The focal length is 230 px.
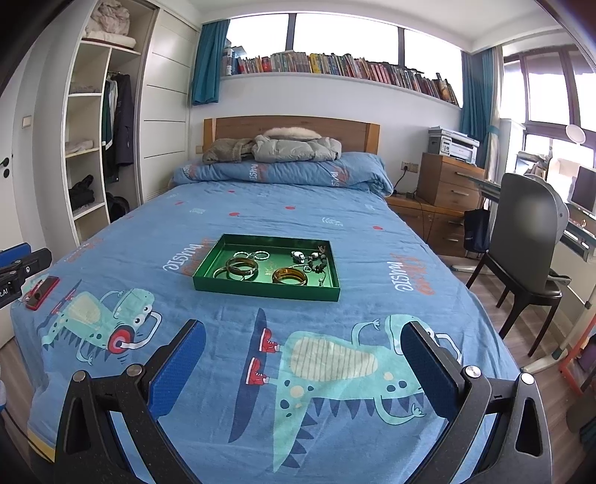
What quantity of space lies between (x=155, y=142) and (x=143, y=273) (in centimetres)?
153.5

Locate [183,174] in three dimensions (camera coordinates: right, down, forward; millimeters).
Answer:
(-875, -578, 1432)

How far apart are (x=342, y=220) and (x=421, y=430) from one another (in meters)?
0.807

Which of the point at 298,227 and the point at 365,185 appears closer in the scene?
the point at 298,227

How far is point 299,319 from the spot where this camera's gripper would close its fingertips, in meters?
0.282

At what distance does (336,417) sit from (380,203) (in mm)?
1257

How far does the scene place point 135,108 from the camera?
3.525 ft

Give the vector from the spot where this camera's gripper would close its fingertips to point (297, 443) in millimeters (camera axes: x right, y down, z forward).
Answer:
(-9, 197, 82)

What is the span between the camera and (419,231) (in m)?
1.708

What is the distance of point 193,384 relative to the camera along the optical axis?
0.264 m

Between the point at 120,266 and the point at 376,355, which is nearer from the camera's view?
the point at 376,355

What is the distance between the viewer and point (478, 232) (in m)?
1.388

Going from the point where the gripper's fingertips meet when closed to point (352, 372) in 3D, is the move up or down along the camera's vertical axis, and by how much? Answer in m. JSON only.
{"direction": "down", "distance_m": 0.140}

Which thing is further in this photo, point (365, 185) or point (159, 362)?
point (365, 185)

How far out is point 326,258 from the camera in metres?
0.592

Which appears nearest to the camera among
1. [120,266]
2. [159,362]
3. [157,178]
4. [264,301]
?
[159,362]

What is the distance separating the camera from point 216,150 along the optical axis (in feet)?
4.667

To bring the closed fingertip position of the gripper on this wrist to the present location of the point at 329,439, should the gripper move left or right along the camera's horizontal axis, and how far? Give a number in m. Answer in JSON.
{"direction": "right", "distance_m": 0.031}

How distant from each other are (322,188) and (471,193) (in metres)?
1.304

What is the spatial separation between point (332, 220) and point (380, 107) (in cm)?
149.0

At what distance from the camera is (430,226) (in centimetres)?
168.8

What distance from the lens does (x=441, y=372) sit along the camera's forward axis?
0.066 m

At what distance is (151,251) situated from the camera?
0.573 metres

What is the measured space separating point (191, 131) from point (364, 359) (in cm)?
234.9

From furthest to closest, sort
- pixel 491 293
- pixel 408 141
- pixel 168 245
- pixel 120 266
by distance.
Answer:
pixel 408 141 > pixel 491 293 > pixel 168 245 > pixel 120 266

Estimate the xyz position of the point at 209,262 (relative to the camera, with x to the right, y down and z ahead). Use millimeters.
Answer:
(-224, 21, 518)

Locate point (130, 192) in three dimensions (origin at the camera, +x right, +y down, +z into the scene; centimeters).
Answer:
(-135.4, -48.5, 137.9)
